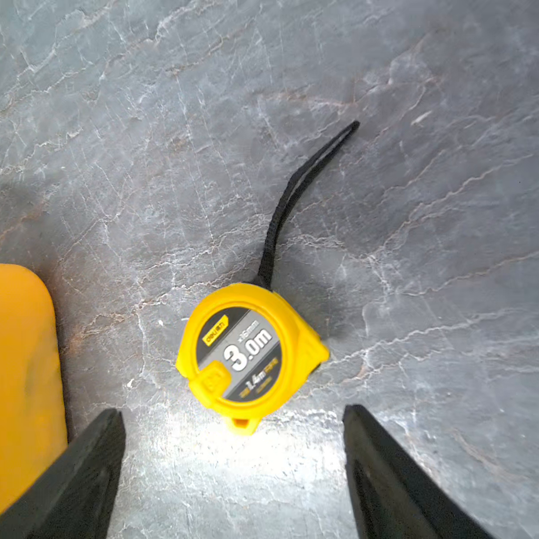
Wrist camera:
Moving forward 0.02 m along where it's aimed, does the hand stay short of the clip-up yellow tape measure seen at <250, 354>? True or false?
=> true
